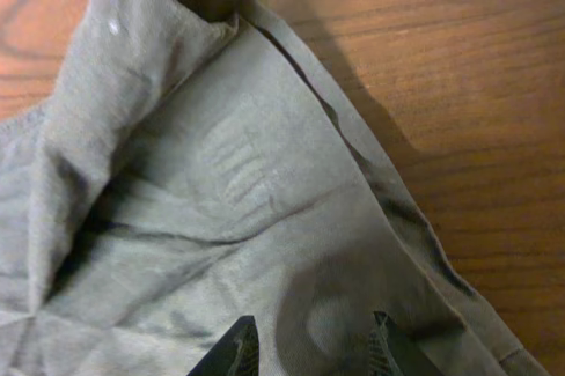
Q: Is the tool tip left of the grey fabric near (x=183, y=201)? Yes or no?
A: No
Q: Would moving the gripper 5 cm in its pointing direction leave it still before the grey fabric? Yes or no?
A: Yes
